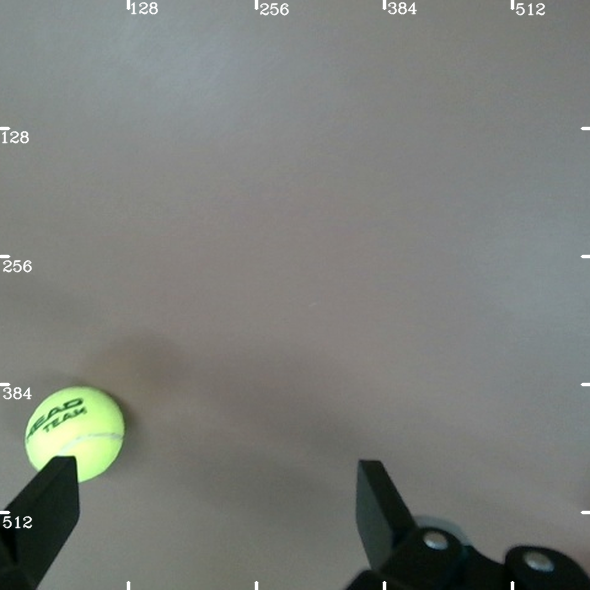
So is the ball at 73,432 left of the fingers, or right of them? Left
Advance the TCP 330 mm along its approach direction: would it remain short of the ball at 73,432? No
